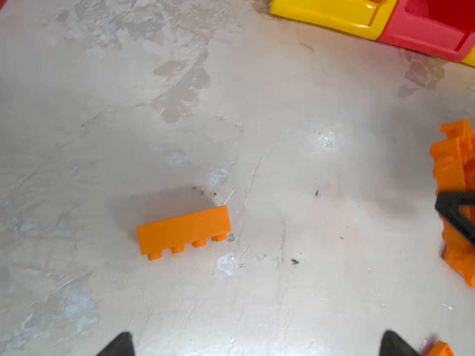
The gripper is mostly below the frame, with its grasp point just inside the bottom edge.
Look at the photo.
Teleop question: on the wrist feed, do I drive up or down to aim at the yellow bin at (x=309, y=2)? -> up
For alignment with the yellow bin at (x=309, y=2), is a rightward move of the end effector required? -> yes
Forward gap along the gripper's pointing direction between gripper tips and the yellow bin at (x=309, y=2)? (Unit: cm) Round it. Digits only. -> 22
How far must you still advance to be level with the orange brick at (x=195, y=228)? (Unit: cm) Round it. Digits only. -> 10
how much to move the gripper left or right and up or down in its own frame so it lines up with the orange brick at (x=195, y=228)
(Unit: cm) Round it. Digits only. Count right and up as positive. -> [-4, -2]
